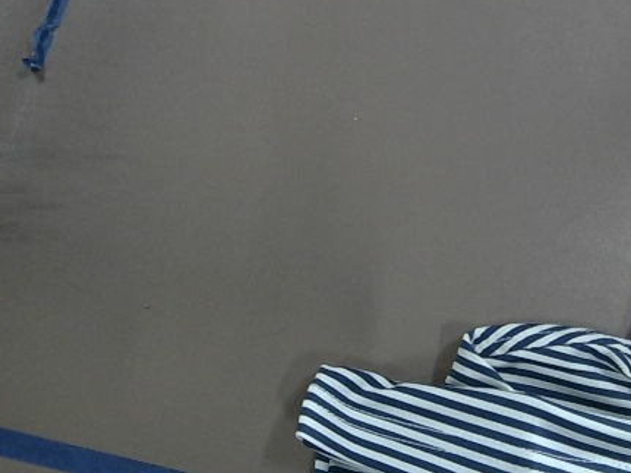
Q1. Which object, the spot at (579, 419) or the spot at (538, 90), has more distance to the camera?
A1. spot at (538, 90)

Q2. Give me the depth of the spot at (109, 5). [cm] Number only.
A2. 31.7

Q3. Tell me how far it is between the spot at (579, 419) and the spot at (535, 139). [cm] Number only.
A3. 12.4

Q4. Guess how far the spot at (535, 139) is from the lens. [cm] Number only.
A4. 30.1

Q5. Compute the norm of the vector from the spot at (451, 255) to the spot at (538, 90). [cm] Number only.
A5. 9.0

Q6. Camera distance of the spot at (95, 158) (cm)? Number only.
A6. 29.6

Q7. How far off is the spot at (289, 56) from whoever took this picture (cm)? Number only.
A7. 31.1

